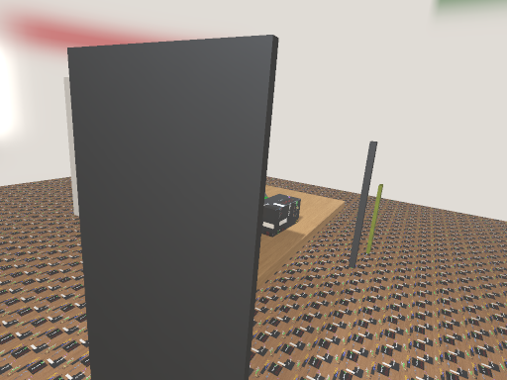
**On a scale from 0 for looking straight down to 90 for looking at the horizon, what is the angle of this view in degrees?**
76

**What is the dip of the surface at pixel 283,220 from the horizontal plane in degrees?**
90

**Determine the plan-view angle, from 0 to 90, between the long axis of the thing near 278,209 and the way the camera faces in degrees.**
33

